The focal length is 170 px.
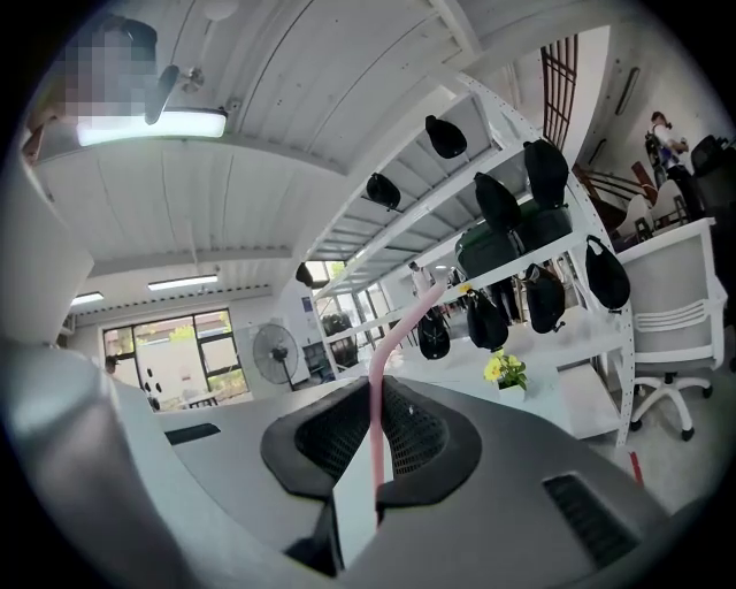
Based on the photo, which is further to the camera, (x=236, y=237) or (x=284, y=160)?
(x=236, y=237)

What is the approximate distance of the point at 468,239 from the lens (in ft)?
2.58

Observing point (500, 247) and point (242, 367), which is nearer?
point (500, 247)

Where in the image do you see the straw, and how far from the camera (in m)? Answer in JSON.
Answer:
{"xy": [391, 339], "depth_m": 0.104}

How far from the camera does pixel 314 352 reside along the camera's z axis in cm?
436.1

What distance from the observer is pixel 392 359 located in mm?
1499

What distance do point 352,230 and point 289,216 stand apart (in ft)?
4.86

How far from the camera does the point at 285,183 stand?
178.8cm

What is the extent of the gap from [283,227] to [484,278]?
2.86 meters

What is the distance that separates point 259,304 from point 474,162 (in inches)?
193.78

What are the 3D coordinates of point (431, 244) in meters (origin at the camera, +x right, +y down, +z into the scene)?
(0.476, -0.400, 1.358)

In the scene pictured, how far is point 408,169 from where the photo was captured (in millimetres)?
1014

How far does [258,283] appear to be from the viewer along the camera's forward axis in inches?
157.09

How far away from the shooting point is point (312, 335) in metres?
4.52

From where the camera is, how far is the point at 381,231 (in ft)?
5.68

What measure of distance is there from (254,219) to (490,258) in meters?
2.77

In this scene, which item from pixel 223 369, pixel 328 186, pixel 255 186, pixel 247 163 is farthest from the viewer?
pixel 223 369

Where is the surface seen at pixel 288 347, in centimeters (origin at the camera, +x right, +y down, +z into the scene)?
(-117.1, 75.0, 217.3)
